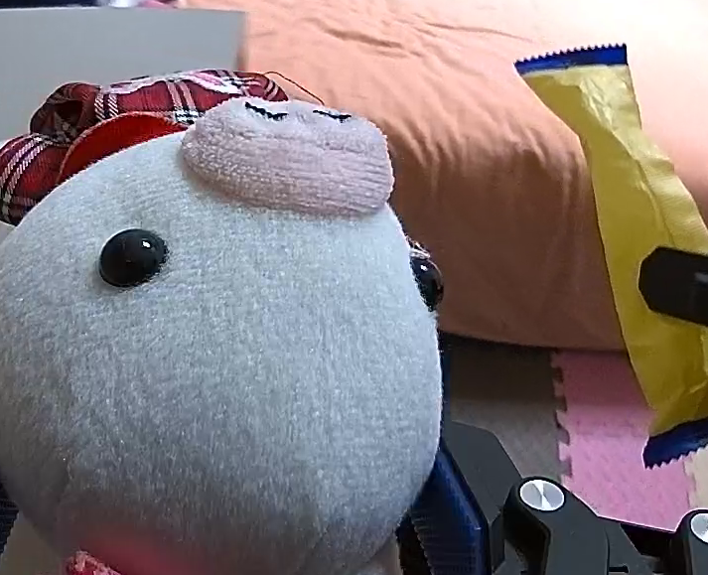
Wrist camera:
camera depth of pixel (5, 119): 28.3 centimetres
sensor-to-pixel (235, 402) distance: 7.5 centimetres
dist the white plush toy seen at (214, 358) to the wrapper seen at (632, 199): 14.2 centimetres
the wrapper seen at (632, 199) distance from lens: 16.9 centimetres
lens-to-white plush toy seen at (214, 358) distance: 7.6 centimetres
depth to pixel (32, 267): 7.9 centimetres
